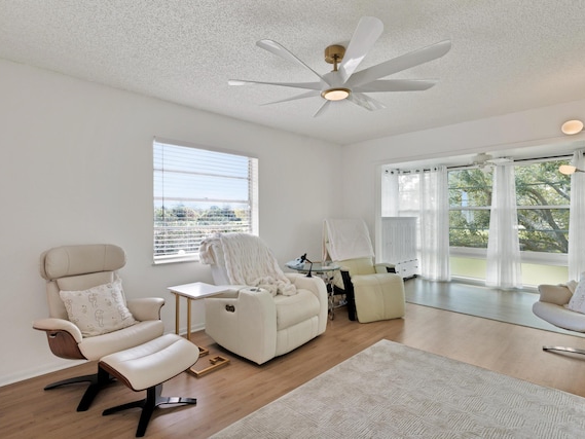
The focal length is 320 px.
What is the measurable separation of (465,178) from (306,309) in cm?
438

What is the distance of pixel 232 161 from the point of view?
4005mm

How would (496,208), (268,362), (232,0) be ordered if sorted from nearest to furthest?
(232,0), (268,362), (496,208)

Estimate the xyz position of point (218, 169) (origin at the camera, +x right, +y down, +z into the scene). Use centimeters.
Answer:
(-90, -61, 386)

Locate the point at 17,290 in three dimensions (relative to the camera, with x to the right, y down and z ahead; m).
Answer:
(-2.19, 0.57, 2.54)

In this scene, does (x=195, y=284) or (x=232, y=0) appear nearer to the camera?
(x=232, y=0)

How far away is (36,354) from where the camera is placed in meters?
2.61

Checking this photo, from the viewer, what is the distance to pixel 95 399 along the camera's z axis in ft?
7.33

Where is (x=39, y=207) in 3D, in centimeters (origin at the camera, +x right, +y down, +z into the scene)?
(-209, -10, 264)

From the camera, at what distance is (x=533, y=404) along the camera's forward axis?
214 cm

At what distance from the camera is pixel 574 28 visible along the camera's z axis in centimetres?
206

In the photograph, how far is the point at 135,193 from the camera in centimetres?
317

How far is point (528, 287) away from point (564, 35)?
430 centimetres

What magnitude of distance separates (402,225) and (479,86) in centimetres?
310

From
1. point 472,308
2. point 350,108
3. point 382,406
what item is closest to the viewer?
point 382,406

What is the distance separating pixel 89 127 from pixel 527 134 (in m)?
4.67

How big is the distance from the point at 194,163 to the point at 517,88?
11.2 feet

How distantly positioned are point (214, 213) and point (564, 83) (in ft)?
12.4

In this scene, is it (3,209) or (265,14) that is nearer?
(265,14)

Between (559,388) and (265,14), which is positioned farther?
(559,388)

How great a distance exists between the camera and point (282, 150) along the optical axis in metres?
4.55

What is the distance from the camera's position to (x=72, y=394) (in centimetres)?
231

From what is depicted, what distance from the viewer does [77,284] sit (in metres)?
2.53
